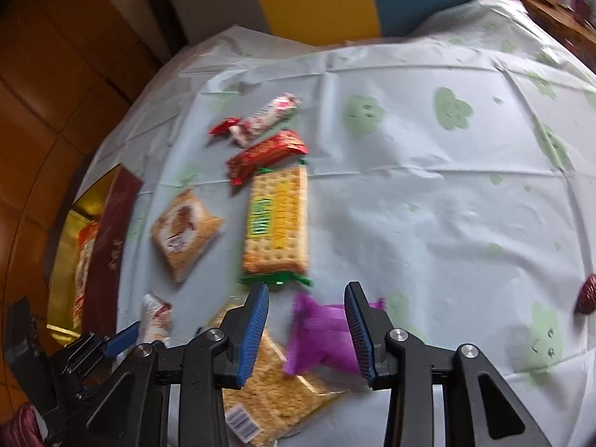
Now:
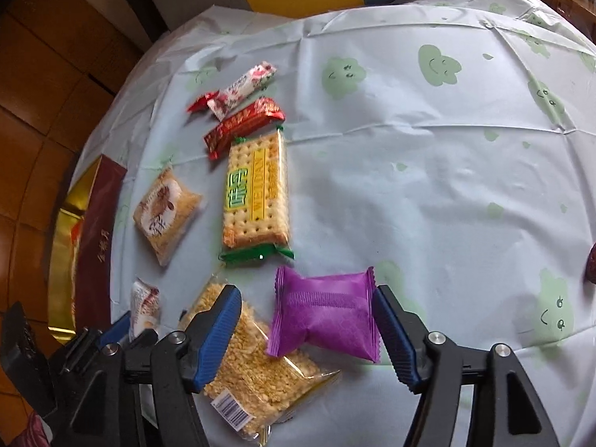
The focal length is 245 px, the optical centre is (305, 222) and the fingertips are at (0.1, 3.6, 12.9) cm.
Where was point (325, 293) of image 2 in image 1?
[340, 320]
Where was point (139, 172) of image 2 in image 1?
[157, 187]
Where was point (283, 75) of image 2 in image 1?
[306, 108]
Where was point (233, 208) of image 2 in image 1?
[255, 236]
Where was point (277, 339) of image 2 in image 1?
[294, 358]
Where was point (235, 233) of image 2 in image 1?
[256, 259]
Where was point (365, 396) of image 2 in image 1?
[369, 414]
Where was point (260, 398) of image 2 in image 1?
[271, 413]
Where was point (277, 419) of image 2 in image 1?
[285, 433]
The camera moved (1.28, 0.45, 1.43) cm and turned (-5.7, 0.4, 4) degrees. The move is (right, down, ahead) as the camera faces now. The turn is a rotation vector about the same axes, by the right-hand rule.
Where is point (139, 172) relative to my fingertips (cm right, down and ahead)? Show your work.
In image 1: (157, 187)
Lens distortion: too large to triangulate
Depth ≈ 24.3 cm
Right of the camera ≈ -20.2 cm
Down from the camera ≈ -6.2 cm
Offset = (right, down, depth) - fingertips = (-20.2, -6.2, 24.3) - (0.1, 3.6, 12.9) = (-20.3, -9.8, 11.4) cm
Would closing now pinch that exact spot? no
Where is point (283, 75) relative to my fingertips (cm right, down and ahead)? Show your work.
In image 1: (306, 108)
Lens distortion: too large to triangulate
Depth ≈ 22.8 cm
Right of the camera ≈ -2.4 cm
Down from the camera ≈ -15.8 cm
Offset = (right, down, depth) - fingertips = (-2.4, -15.8, 22.8) - (0.1, 3.6, 12.9) = (-2.5, -19.4, 9.9) cm
Would closing now pinch that exact spot? no
